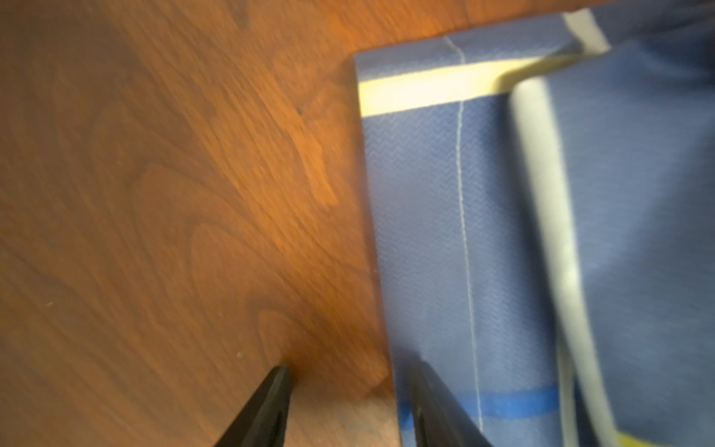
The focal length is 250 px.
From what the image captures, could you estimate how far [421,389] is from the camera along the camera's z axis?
79 mm

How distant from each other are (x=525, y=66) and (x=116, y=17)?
0.14 meters

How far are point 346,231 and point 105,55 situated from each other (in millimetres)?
102

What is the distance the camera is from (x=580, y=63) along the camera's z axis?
71 millimetres

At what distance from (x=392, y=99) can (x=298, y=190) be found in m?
0.04

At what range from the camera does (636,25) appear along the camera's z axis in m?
0.07

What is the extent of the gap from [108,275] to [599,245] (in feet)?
0.55

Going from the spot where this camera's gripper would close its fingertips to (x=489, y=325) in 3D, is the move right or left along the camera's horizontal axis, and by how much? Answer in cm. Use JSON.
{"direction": "right", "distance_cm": 4.9}

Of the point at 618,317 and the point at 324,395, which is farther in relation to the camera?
the point at 324,395

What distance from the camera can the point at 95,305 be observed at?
96mm

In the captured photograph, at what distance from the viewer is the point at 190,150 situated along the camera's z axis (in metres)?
0.09

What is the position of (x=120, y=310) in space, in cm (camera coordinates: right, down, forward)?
(-9.0, 3.1, 9.7)

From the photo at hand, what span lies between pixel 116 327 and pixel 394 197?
11.7 centimetres

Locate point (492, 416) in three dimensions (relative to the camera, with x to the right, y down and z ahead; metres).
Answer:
(0.054, 0.069, 0.096)

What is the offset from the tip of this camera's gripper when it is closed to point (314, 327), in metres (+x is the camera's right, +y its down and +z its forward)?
(-0.015, -0.014, 0.001)

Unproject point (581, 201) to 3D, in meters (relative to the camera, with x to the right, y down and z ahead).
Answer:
(0.065, -0.007, 0.071)

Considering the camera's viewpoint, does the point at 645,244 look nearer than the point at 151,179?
Yes

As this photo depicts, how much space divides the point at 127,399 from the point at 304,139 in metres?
0.12

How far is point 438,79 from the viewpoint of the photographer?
0.08 m

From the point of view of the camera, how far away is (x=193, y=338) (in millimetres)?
97

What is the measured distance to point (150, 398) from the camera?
100mm

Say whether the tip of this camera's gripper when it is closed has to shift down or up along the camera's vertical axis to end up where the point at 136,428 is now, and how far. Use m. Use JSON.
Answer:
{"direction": "down", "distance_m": 0.027}

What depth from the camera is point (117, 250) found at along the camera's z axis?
0.09 meters

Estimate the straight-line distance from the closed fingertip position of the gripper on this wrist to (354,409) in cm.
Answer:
1.8

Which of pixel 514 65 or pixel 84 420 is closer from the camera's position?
pixel 514 65
